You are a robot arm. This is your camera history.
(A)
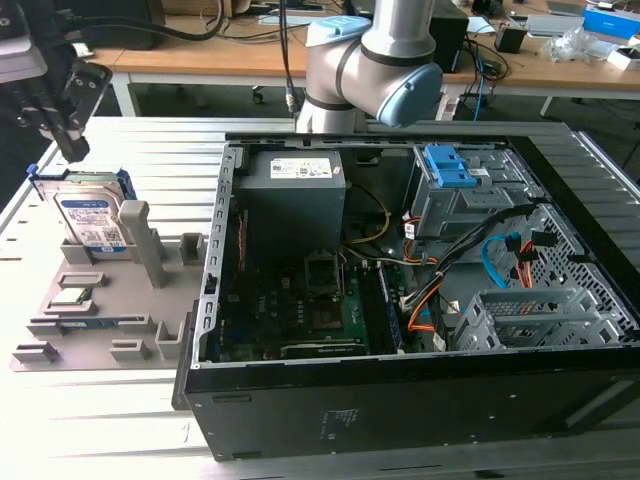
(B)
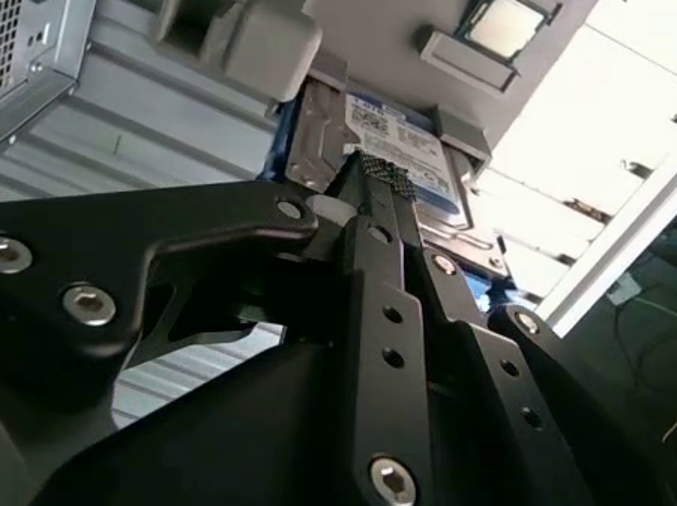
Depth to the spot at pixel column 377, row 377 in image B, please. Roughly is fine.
about 79 mm

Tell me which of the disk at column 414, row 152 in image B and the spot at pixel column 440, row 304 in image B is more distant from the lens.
the disk at column 414, row 152 in image B

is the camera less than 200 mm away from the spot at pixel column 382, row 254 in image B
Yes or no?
yes

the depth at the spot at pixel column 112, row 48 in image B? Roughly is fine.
about 351 mm

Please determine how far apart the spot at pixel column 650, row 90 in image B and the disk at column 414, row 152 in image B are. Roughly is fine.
about 168 mm

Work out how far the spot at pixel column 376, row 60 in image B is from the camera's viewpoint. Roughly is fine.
about 342 mm

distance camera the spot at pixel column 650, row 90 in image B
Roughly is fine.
about 357 mm

